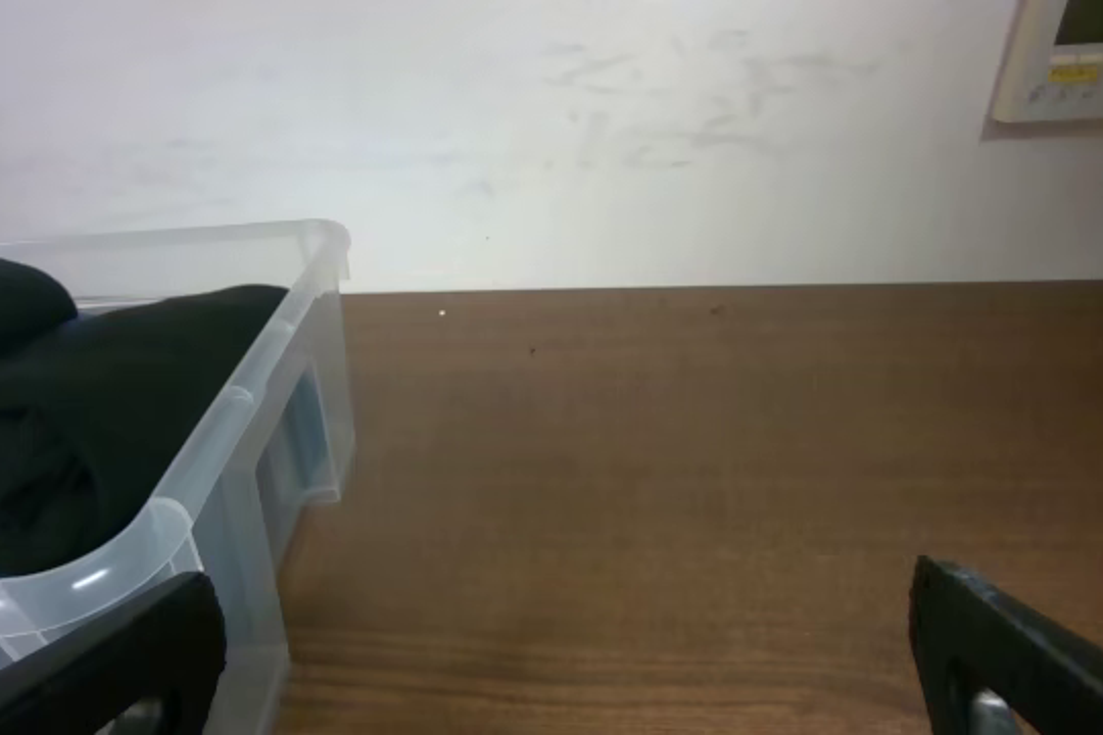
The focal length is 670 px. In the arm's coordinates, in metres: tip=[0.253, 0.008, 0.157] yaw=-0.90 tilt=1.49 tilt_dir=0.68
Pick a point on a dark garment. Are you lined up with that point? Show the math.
Dark garment: pixel (31, 456)
Spot straight below the gripper: below the picture
Gap right in the picture ≈ -0.151 m
Gap up in the picture ≈ 0.088 m
Picture right, in the arm's axes = (cos(yaw), sin(yaw)) = (cos(-0.90), sin(-0.90)) = (0.622, -0.783)
Picture up, in the arm's axes = (-sin(yaw), cos(yaw)) = (0.783, 0.622)
Move = gap right · picture right + gap up · picture up = -0.151 · (0.622, -0.783) + 0.088 · (0.783, 0.622) = (-0.025, 0.173) m
Goal = tip + move = (0.253, 0.008) + (-0.025, 0.173) = (0.228, 0.181) m
Length of the move = √((-0.025)² + 0.173²) = 0.175 m
Lined up (within 0.02 m)? 0.175 ≥ 0.02, so no
